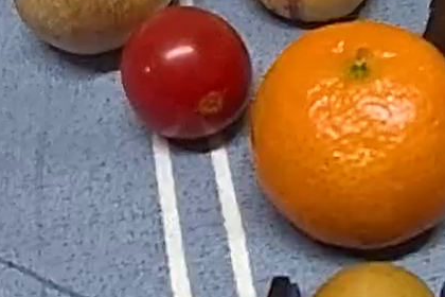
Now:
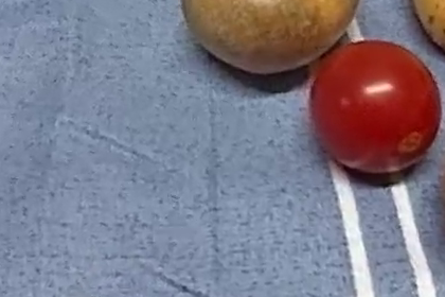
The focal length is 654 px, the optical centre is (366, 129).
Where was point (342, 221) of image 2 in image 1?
[158, 189]
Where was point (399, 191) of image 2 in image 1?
[220, 156]
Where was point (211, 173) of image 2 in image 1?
[40, 154]
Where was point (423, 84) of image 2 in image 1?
[225, 44]
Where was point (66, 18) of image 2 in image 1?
out of view
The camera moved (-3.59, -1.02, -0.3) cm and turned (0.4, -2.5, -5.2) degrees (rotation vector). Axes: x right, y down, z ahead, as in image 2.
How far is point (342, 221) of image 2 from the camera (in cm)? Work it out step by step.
Match in image 1: (158, 189)
Lens distortion: too large to triangulate
Depth ≈ 14.5 cm
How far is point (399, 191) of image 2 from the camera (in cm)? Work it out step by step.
Match in image 1: (220, 156)
Lens distortion: small
With the camera's turn undone = (220, 156) rotated by (-0.4, 2.5, 5.2) degrees = (248, 148)
Shift in x = 248 - 399 = -151 px
Pixels from centre = 248 - 366 = -118 px
Depth = (focal length * move right - pixels from centre * move ahead) / shift = (654 * (-3.59) - (-118) * (-0.3)) / (-151) = (-2347.86 - 35.4) / (-151) = -2383.26 / (-151) = 15.8 cm
